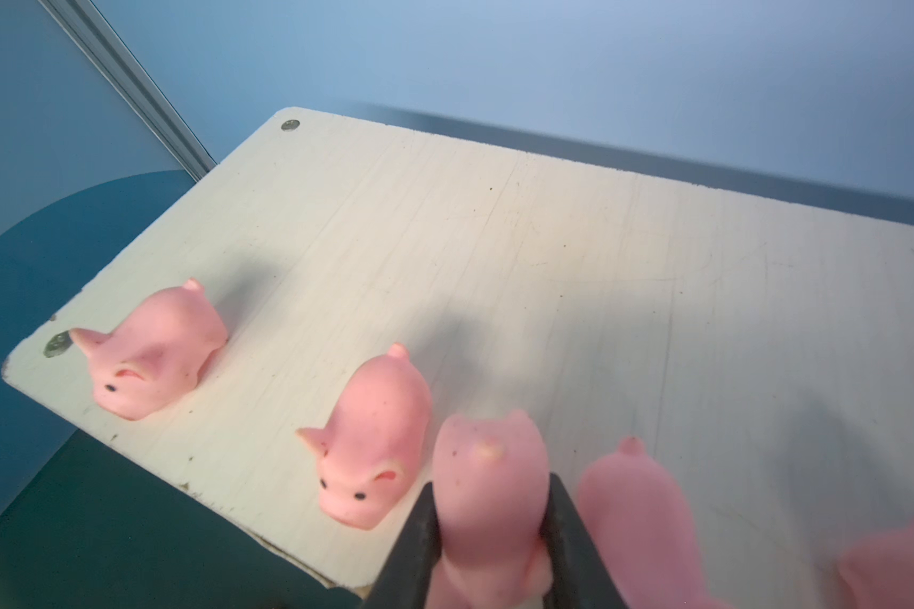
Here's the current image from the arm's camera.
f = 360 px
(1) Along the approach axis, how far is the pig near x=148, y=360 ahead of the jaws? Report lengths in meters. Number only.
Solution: 0.041
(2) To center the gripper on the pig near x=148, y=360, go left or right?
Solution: left
